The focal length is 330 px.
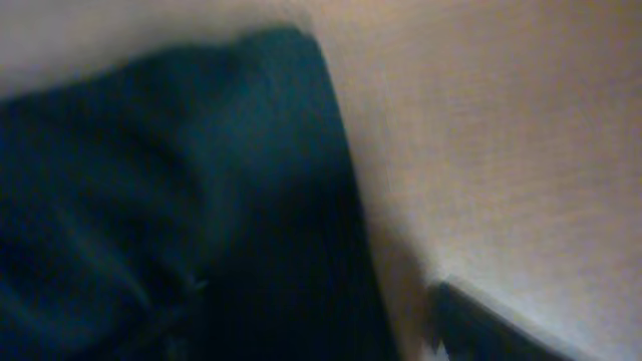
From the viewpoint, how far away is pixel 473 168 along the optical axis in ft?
0.360

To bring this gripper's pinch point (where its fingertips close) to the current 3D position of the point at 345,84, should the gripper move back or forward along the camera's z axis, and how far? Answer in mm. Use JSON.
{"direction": "forward", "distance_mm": 22}

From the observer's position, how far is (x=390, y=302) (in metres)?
0.100

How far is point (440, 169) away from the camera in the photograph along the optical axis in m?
0.110

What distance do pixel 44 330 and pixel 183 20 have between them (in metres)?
0.114

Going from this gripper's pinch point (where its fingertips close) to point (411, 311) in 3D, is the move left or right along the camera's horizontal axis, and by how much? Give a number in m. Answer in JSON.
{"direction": "right", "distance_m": 0.029}

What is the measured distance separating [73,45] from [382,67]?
11.6 centimetres

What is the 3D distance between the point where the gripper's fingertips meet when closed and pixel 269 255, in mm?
20

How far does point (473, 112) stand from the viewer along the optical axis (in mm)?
113

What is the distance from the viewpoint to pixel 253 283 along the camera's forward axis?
0.099m

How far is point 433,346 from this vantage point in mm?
99

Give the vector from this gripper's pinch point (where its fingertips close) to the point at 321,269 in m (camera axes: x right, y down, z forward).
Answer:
(0.001, -0.007, 0.005)

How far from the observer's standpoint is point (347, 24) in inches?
4.75

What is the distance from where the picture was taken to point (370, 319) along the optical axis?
3.83 inches

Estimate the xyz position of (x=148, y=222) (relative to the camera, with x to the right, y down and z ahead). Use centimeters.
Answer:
(-5.4, 1.4, 10.3)

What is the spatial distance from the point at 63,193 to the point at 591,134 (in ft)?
0.587

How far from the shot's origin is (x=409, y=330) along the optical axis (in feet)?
0.328

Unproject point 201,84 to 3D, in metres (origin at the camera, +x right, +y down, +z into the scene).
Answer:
(-0.040, -0.032, 0.111)

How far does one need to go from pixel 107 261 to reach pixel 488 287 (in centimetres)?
12.1

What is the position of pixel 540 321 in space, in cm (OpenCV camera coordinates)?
(6.9, 4.4, 10.0)

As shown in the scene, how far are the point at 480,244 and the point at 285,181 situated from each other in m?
0.067

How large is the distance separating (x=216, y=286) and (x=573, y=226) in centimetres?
11.6
